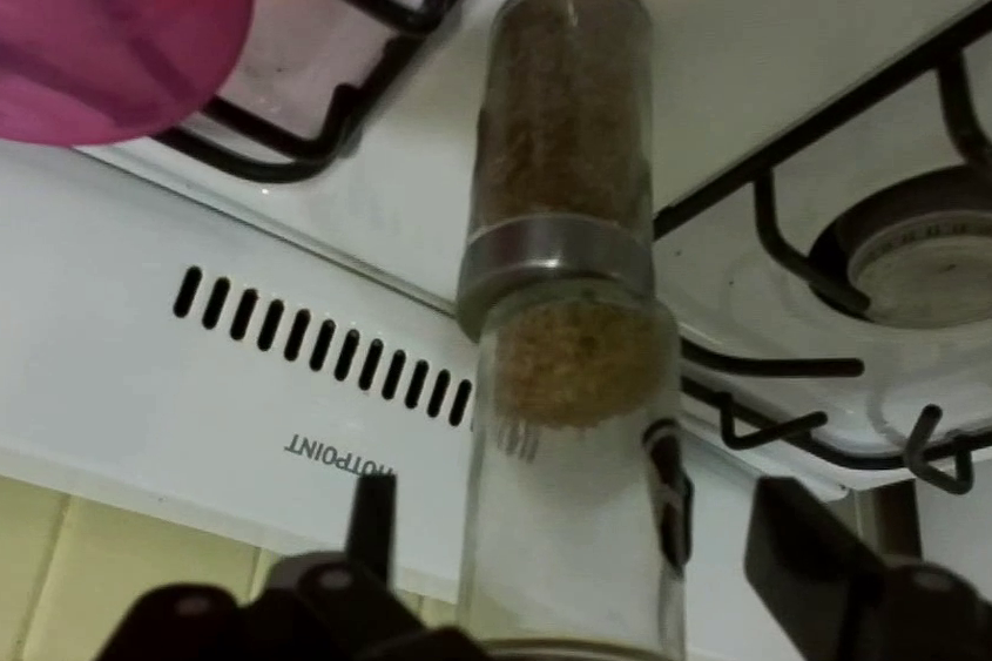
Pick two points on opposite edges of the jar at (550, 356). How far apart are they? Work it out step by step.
Actual size: about 4.1 cm
Opposite edges: (479, 356), (680, 356)
Apparent size = 680 - 479 = 201 px
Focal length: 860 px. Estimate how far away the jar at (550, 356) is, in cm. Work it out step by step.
Depth = focal length * actual size / apparent size = 860 * 4.1 / 201 = 17.5 cm
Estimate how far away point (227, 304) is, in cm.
31.0
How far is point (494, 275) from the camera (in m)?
0.182
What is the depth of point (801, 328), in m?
0.357
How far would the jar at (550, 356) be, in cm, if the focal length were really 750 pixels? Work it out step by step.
Depth = focal length * actual size / apparent size = 750 * 4.1 / 201 = 15.3 cm
